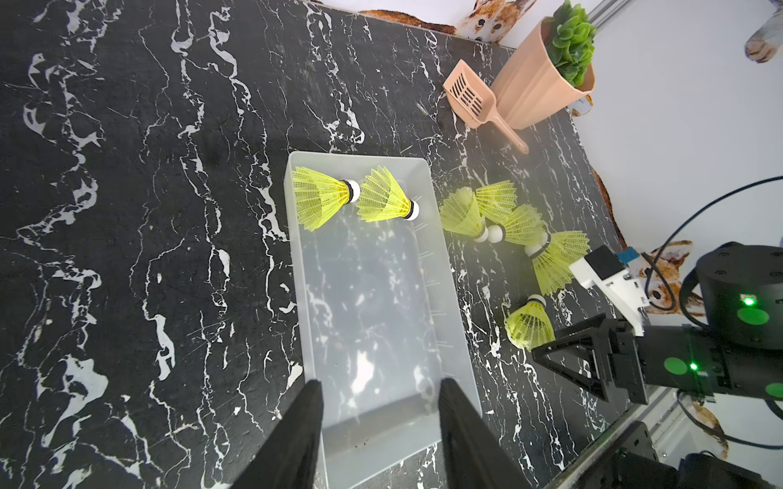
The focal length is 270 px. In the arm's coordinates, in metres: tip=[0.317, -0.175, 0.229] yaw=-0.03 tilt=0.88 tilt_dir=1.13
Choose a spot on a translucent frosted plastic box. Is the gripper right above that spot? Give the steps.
Translucent frosted plastic box: at (381, 331)
Spot straight below the gripper: (291, 354)
Gap right in the image ≈ 0.100 m
Gap up in the image ≈ 0.020 m
Image right, in the arm's axes = (cos(yaw), sin(yaw)) = (cos(-0.03), sin(-0.03)) = (1.000, -0.030)
Image up, in the arm's axes = (-sin(yaw), cos(yaw)) = (0.030, 1.000)
Move = gap right * image right + gap up * image up = 0.100 * (1.000, -0.030) + 0.020 * (0.030, 1.000) = (0.101, 0.017) m
Goal = tip + move = (0.317, -0.175) + (0.101, 0.017) = (0.418, -0.158) m
Length of the move = sqrt(0.101^2 + 0.017^2) = 0.102 m
Lined up (within 0.02 m)? 0.102 >= 0.02, so no
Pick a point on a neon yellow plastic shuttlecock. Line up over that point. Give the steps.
Neon yellow plastic shuttlecock: at (528, 324)
Spot straight below the gripper: (291, 354)
Gap right in the image ≈ 0.332 m
Gap up in the image ≈ 0.029 m
Image right, in the arm's axes = (cos(yaw), sin(yaw)) = (cos(-0.03), sin(-0.03)) = (1.000, -0.030)
Image up, in the arm's axes = (-sin(yaw), cos(yaw)) = (0.030, 1.000)
Move = gap right * image right + gap up * image up = 0.332 * (1.000, -0.030) + 0.029 * (0.030, 1.000) = (0.333, 0.019) m
Goal = tip + move = (0.317, -0.175) + (0.333, 0.019) = (0.650, -0.156) m
Length of the move = sqrt(0.333^2 + 0.019^2) = 0.334 m
Lined up already (within 0.02 m)? 0.334 >= 0.02, so no
